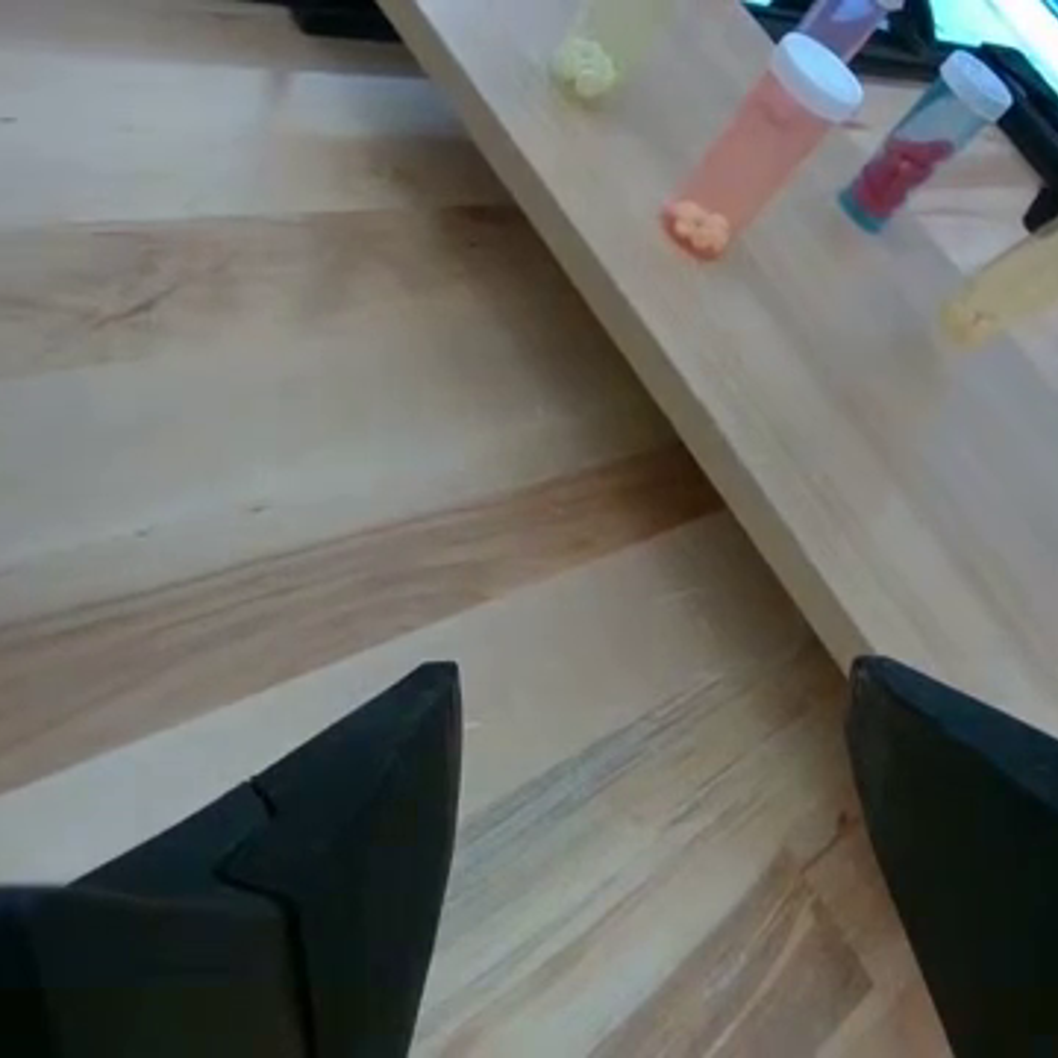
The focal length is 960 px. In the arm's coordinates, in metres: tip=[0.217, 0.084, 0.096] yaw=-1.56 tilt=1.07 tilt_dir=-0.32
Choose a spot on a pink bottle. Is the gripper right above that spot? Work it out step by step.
Pink bottle: pixel (750, 148)
Spot straight below the gripper: (331, 919)
Error right in the image ≈ 0.064 m
Error up in the image ≈ 0.199 m
Image right, in the arm's axes = (cos(yaw), sin(yaw)) = (cos(-1.56), sin(-1.56)) = (0.011, -1.000)
Image up, in the arm's axes = (-sin(yaw), cos(yaw)) = (1.000, 0.011)
Move = error right × image right + error up × image up = 0.064 × (0.011, -1.000) + 0.199 × (1.000, 0.011) = (0.200, -0.062) m
New position = tip + move = (0.217, 0.084) + (0.200, -0.062) = (0.417, 0.022) m
Length of the move = √(0.200² + (-0.062)²) = 0.209 m
Lined up (within 0.02 m)? 0.209 ≥ 0.02, so no
